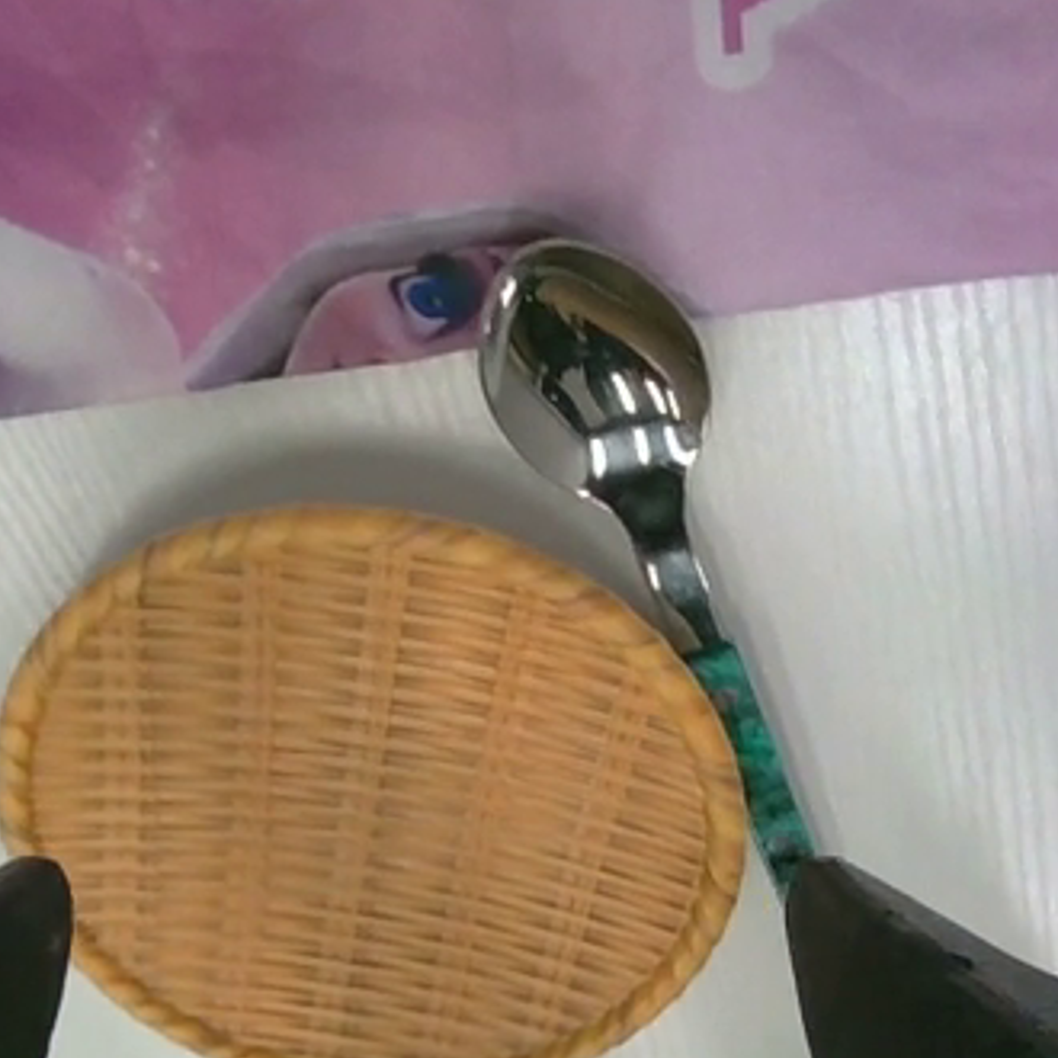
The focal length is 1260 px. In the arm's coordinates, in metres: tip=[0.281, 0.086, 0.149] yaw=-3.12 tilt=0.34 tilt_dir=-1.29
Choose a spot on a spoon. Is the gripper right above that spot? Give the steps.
Spoon: pixel (601, 386)
Where the gripper would land: (491, 471)
Error right in the image ~ 0.021 m
Error up in the image ~ 0.025 m
Image right, in the arm's axes = (cos(yaw), sin(yaw)) = (cos(-3.12), sin(-3.12)) = (-1.000, -0.022)
Image up, in the arm's axes = (-sin(yaw), cos(yaw)) = (0.022, -1.000)
Move = error right * image right + error up * image up = 0.021 * (-1.000, -0.022) + 0.025 * (0.022, -1.000) = (-0.020, -0.025) m
Goal = tip + move = (0.281, 0.086) + (-0.020, -0.025) = (0.261, 0.061) m
Length of the move = sqrt((-0.020)**2 + (-0.025)**2) = 0.032 m
Lined up (within 0.02 m)? 0.032 >= 0.02, so no
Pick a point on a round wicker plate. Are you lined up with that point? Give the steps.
Round wicker plate: pixel (376, 790)
Where the gripper would land: (491, 471)
Error right in the image ~ -0.026 m
Error up in the image ~ -0.082 m
Image right, in the arm's axes = (cos(yaw), sin(yaw)) = (cos(-3.12), sin(-3.12)) = (-1.000, -0.022)
Image up, in the arm's axes = (-sin(yaw), cos(yaw)) = (0.022, -1.000)
Move = error right * image right + error up * image up = -0.026 * (-1.000, -0.022) + (-0.082) * (0.022, -1.000) = (0.024, 0.083) m
Goal = tip + move = (0.281, 0.086) + (0.024, 0.083) = (0.305, 0.169) m
Length of the move = sqrt(0.024**2 + 0.083**2) = 0.086 m
Lined up (within 0.02 m)? 0.086 >= 0.02, so no
